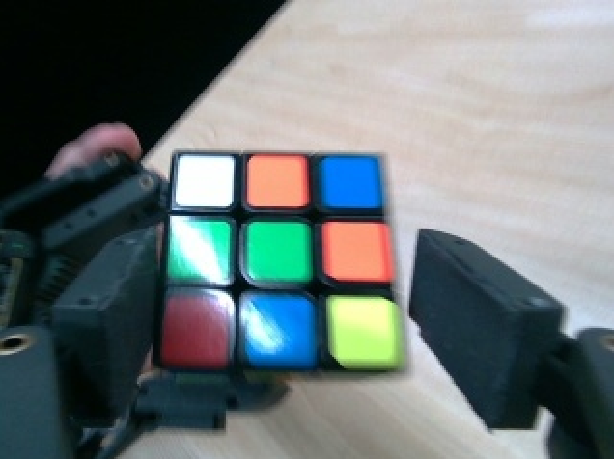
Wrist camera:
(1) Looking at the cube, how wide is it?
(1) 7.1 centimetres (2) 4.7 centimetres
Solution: 2
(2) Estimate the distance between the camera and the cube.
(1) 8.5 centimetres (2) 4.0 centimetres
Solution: 1
